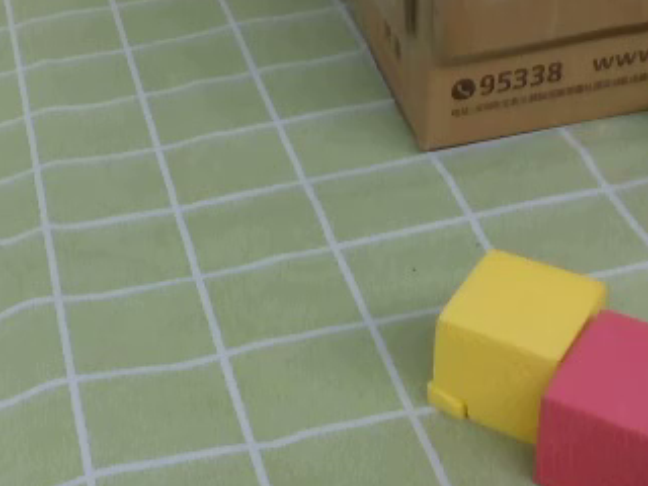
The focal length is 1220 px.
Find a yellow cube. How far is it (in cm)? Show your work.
Location: (515, 339)
Endpoints: (467, 416), (544, 265)
Size in the image = √((544 - 467)² + (416 - 265)²) = 169 px
Real size ≈ 4.9 cm
Depth = focal length × real size / size in the image = 1220 × 4.9 / 169 = 35.4 cm
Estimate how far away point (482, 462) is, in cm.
34.7
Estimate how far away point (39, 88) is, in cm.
53.1
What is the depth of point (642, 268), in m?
0.40
